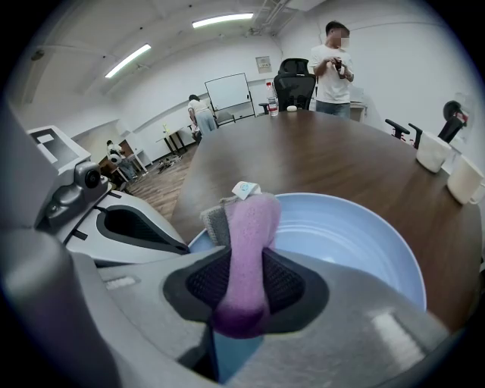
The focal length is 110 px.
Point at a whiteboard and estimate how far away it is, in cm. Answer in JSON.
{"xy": [229, 92], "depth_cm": 289.4}
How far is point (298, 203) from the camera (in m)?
0.135
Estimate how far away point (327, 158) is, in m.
0.228
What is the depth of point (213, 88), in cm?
272.8
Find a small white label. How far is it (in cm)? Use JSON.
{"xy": [245, 188], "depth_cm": 12.1}
